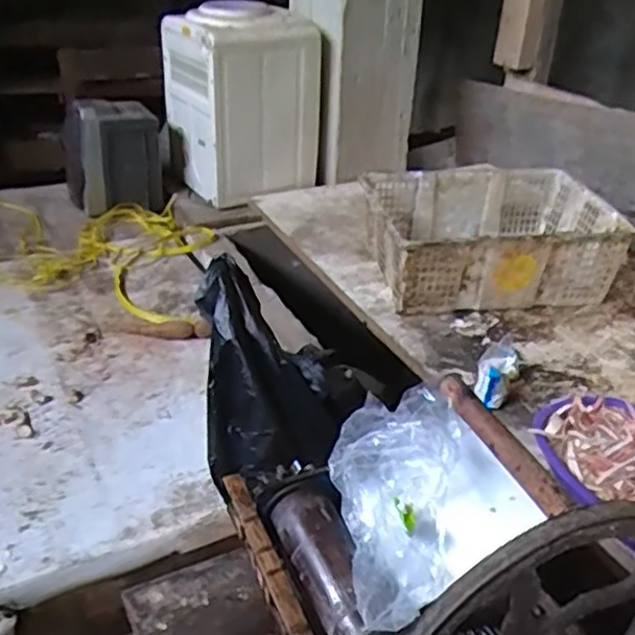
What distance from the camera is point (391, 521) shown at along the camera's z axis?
0.570 metres

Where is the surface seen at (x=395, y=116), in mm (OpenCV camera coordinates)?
(208, -538, 1859)

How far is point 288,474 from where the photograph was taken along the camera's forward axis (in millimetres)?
628

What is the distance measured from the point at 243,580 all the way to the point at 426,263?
0.675 metres

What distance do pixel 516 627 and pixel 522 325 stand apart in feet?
2.934

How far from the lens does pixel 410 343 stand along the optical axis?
1.240m

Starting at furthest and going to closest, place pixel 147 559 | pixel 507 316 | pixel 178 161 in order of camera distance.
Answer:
pixel 178 161 > pixel 507 316 > pixel 147 559

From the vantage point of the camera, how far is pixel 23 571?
826 mm

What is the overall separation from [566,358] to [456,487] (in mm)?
724

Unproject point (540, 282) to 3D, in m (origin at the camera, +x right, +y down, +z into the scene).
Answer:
(0.424, -0.066, 1.325)

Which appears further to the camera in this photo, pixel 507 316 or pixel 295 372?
pixel 507 316

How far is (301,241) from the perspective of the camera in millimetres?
1602

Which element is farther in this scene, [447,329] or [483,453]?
[447,329]

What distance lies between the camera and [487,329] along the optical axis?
1279 mm

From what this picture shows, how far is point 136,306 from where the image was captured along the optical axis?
1.388 metres

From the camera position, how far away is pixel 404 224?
1.551 meters

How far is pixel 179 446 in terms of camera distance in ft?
3.397

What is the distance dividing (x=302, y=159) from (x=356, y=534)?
4.491 ft

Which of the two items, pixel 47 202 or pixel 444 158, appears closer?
pixel 47 202

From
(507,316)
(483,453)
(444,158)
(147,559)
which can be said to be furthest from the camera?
(444,158)

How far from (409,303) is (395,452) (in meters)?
0.754

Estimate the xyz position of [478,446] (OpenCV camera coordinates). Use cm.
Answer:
(14.2, 11.4, 61.4)

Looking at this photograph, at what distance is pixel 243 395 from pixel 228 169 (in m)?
0.963
